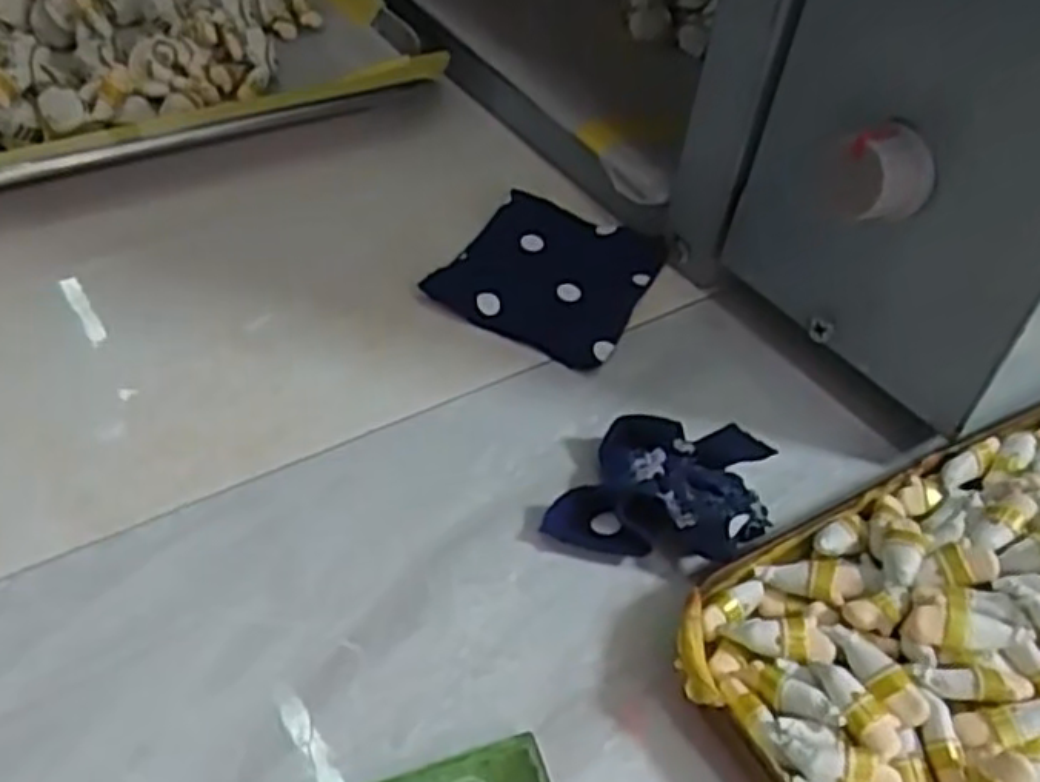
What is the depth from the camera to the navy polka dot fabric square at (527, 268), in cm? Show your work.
Edge pixels: (425, 277), (608, 359)
Actual span across the view ≈ 6.2 cm
Span in pixels = √((608 − 425)² + (359 − 277)²) = 201 px
Focal length ≈ 940 px
Depth = focal length × actual span / span in pixels = 940 × 6.2 / 201 = 29.0 cm
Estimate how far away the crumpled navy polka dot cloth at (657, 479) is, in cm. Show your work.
Edge pixels: (555, 500), (771, 525)
Actual span across the view ≈ 5.2 cm
Span in pixels = √((771 − 555)² + (525 − 500)²) = 217 px
Depth = focal length × actual span / span in pixels = 940 × 5.2 / 217 = 22.5 cm
